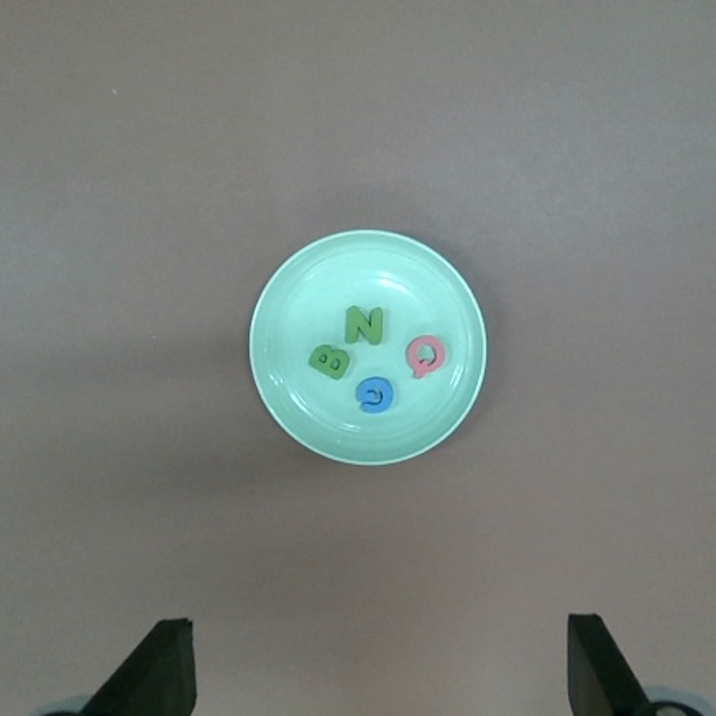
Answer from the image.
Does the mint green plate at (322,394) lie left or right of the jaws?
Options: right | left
left

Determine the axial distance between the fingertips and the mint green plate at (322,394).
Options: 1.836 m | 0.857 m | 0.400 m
0.400 m

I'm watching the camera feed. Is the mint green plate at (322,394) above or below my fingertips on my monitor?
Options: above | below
above

